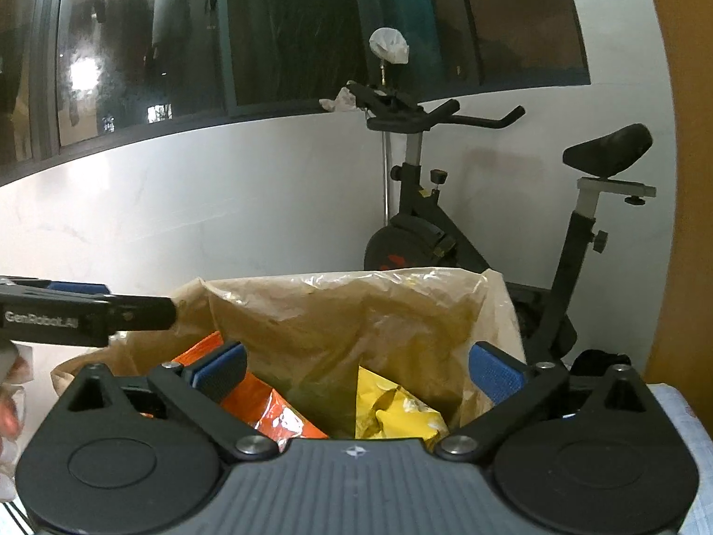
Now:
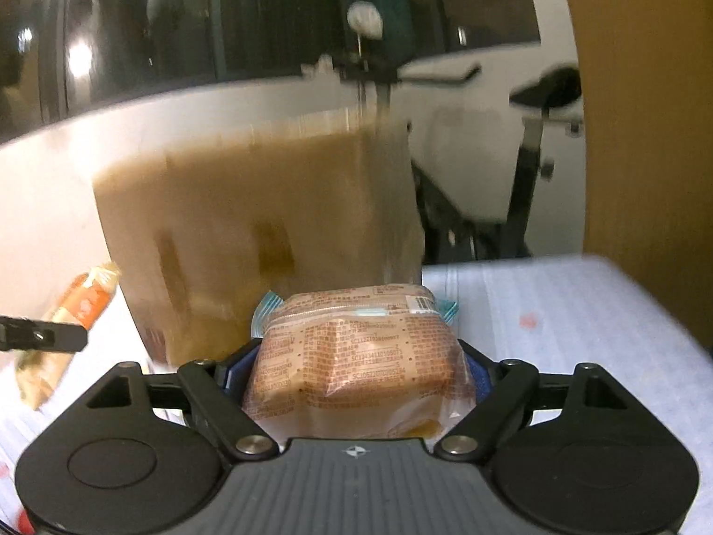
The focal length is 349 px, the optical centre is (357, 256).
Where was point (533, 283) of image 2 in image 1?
hidden
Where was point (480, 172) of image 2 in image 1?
[518, 225]
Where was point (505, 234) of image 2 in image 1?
[548, 307]
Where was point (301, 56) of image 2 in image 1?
[319, 90]
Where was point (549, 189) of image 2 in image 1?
[594, 251]
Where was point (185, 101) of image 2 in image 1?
[190, 142]
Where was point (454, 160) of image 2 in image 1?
[489, 210]
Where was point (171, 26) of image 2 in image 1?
[175, 52]
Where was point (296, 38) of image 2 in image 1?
[314, 66]
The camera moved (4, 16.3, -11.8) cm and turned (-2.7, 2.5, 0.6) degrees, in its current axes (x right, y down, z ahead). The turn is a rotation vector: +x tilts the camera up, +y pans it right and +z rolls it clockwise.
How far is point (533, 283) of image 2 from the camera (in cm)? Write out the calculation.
In image 1: hidden, so can't triangulate
Depth: about 42.0 cm
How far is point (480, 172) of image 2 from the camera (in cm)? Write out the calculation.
In image 1: (518, 225)
Lens distortion: too large to triangulate
Depth: about 130.0 cm
